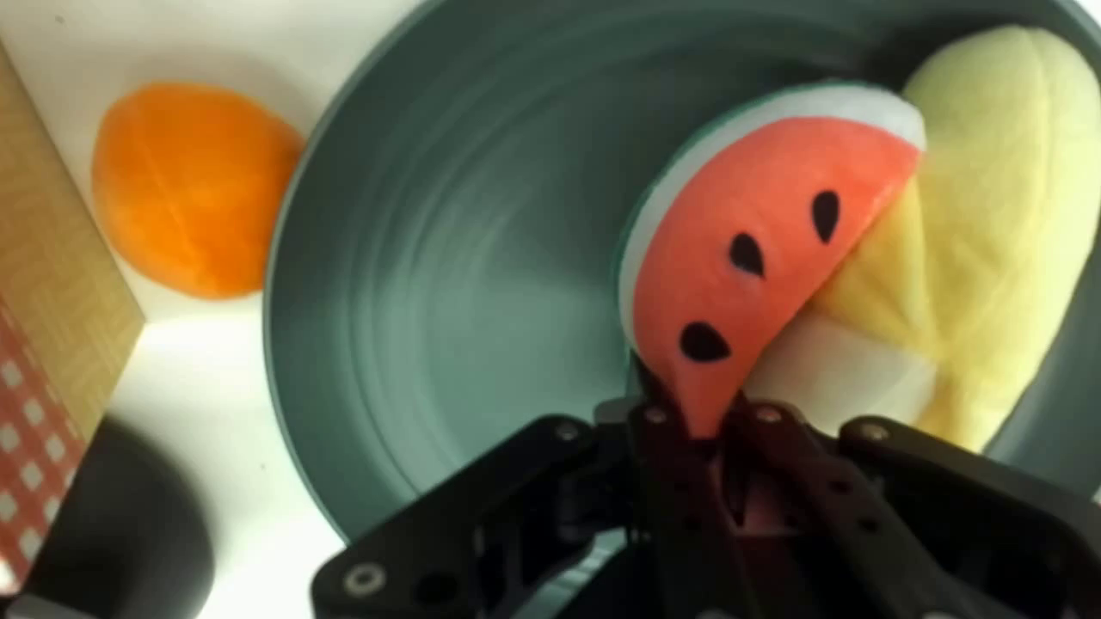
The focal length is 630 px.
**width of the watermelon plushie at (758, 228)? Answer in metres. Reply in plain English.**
The watermelon plushie at (758, 228) is approximately 0.044 metres in width.

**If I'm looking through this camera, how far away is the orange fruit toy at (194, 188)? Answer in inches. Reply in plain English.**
The camera sees the orange fruit toy at (194, 188) at a depth of 6.1 inches.

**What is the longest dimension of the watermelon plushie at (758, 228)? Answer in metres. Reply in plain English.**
The longest visible dimension of the watermelon plushie at (758, 228) is 0.078 metres.

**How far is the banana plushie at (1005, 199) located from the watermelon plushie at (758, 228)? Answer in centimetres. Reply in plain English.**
Measured point to point, the banana plushie at (1005, 199) and the watermelon plushie at (758, 228) are 6.0 centimetres apart.

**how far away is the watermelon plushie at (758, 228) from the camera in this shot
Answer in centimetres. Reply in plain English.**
From the viewpoint of this photo, the watermelon plushie at (758, 228) is 13.7 centimetres away.

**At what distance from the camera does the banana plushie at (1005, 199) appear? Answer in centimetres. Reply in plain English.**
In this image, the depth of the banana plushie at (1005, 199) is roughly 14.5 centimetres.

